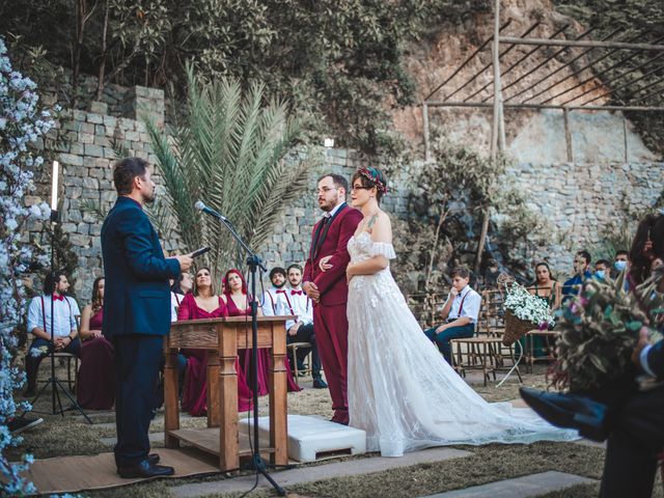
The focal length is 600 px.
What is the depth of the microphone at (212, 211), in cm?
317.0
